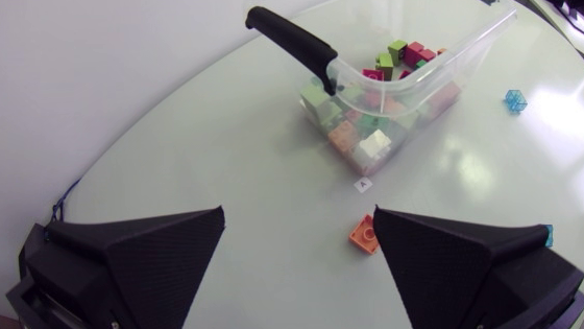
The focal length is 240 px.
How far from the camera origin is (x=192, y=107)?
1.293 feet

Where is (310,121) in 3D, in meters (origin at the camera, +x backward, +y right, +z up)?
(-0.326, 0.025, 0.060)

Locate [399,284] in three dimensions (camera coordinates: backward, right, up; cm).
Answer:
(-7.8, 4.2, -4.8)

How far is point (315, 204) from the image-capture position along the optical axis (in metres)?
0.274

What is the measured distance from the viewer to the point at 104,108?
0.356 metres

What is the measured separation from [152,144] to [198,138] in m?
0.106

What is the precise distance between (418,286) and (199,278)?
81 millimetres

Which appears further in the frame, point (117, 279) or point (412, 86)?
point (412, 86)

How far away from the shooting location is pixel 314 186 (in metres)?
0.284

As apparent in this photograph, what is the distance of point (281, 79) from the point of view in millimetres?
376

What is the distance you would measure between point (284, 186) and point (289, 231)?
0.057 meters

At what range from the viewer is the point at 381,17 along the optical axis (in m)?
0.278

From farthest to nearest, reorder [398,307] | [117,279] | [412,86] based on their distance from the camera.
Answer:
[398,307] > [412,86] > [117,279]

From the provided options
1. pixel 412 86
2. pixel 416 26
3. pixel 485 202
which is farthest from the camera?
pixel 416 26

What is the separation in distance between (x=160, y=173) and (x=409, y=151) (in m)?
0.372

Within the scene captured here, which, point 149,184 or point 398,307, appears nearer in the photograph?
point 398,307

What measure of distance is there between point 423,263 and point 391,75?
12.45 inches

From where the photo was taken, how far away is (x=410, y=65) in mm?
329

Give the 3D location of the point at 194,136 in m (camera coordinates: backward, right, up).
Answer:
(-0.361, -0.159, 0.045)

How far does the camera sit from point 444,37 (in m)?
0.273

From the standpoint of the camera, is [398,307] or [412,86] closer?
[412,86]

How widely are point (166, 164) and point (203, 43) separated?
251 mm

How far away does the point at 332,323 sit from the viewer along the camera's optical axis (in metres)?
0.210
